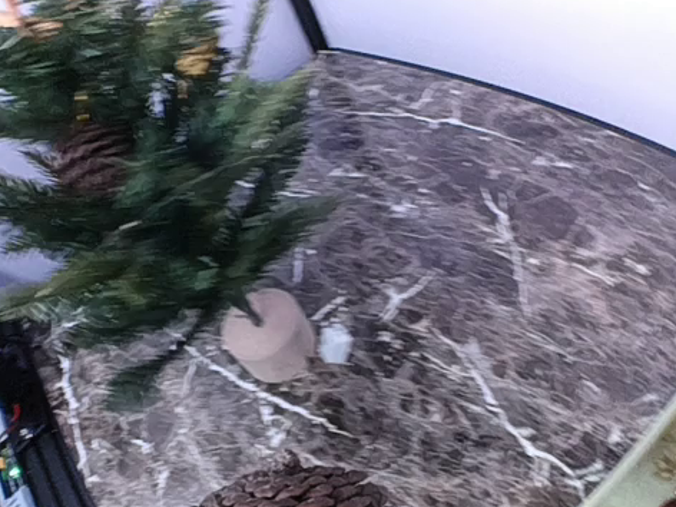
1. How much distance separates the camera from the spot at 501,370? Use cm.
39.3
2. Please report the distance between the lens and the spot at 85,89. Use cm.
22.1
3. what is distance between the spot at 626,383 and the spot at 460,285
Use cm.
18.0
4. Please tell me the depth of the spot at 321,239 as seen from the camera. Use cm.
55.1
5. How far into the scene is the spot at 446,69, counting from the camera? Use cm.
72.2
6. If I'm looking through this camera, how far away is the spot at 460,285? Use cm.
45.8
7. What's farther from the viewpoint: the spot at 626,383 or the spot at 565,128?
spot at 565,128
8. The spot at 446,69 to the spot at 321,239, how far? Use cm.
37.3
